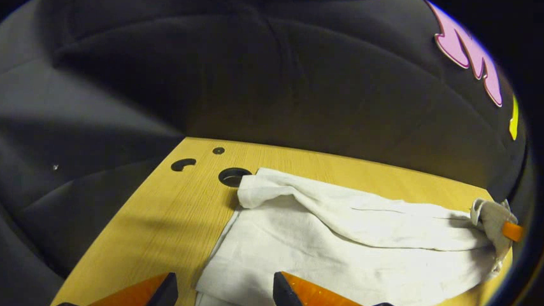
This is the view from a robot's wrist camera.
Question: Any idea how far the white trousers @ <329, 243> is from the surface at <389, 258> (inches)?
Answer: 3.3 inches

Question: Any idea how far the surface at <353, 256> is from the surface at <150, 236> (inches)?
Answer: 8.9 inches

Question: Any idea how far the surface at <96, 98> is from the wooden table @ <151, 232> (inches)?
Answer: 12.0 inches

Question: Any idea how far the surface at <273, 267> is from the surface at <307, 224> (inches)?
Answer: 2.9 inches

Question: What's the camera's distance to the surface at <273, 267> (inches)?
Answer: 6.4 inches

